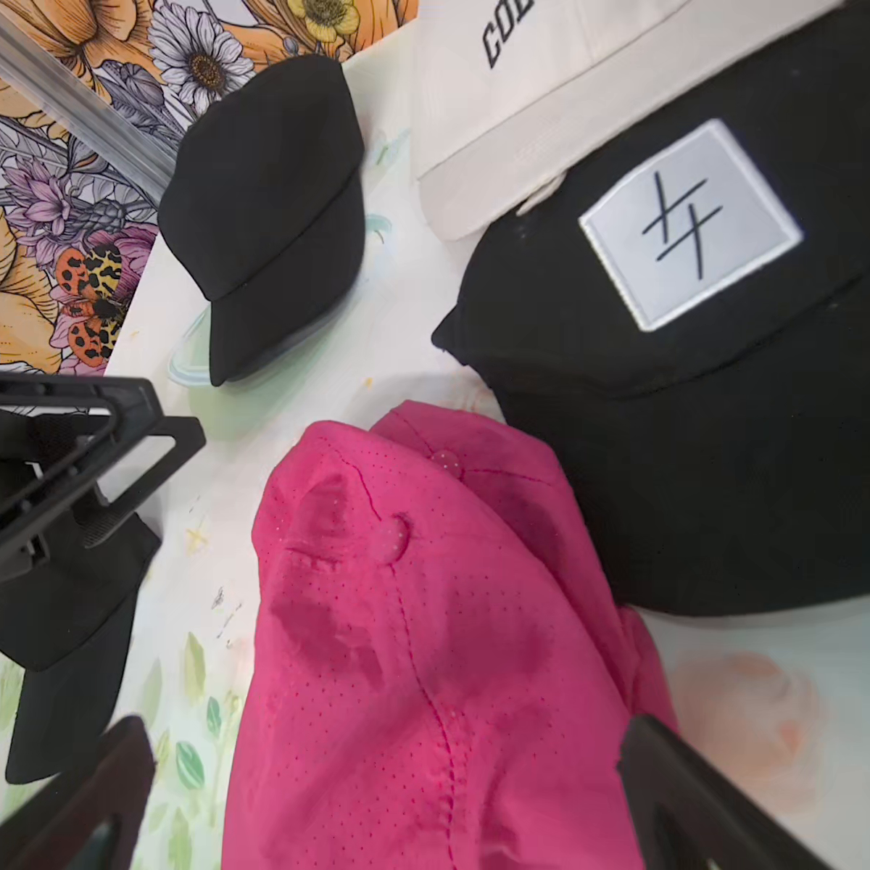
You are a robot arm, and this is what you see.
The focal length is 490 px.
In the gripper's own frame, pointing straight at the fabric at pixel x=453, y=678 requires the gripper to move down.
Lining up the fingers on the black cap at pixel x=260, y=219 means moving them 10 centimeters to the left and 7 centimeters up.
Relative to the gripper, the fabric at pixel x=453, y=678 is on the right.
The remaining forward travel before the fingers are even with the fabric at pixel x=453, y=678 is 3 centimeters.
